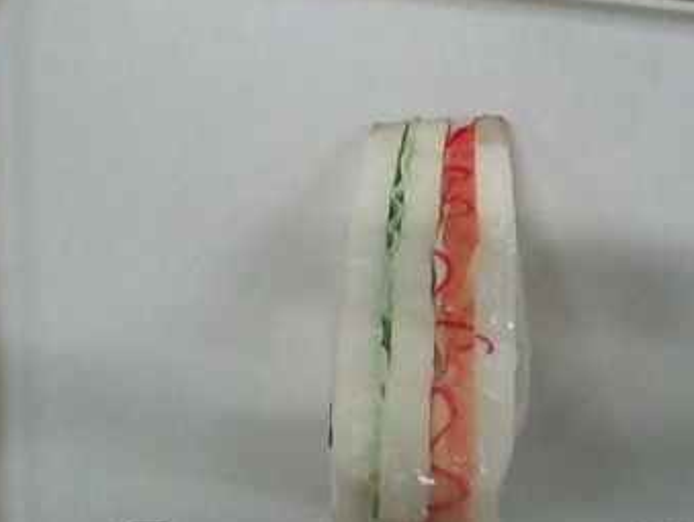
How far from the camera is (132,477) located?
0.320 metres

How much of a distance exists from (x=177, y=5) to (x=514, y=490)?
0.213m

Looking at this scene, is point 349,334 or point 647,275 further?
point 647,275

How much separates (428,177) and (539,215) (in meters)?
0.052

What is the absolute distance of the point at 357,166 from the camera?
281 mm

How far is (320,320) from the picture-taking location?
295mm

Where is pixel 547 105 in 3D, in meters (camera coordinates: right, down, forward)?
(0.069, -0.053, 0.267)

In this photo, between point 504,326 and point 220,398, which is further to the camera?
point 220,398

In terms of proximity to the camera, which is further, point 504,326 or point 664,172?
point 664,172

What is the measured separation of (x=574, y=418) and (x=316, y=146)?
0.451 ft

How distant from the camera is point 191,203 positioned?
293mm

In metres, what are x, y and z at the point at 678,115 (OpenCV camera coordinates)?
(0.114, -0.050, 0.261)

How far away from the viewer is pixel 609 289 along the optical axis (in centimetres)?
27.7

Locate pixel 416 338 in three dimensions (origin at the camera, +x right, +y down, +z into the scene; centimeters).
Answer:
(2.0, 2.2, 22.2)

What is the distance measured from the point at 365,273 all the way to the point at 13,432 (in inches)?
6.64

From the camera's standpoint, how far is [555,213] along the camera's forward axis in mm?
274

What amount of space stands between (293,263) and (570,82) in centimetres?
11.6

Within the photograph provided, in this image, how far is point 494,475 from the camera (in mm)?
214

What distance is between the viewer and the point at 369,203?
25.2 cm

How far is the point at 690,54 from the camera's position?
0.840ft

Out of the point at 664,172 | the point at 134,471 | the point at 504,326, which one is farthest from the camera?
the point at 134,471

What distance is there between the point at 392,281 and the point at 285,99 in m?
0.086

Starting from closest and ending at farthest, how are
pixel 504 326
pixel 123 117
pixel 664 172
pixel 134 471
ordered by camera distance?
pixel 504 326, pixel 664 172, pixel 123 117, pixel 134 471
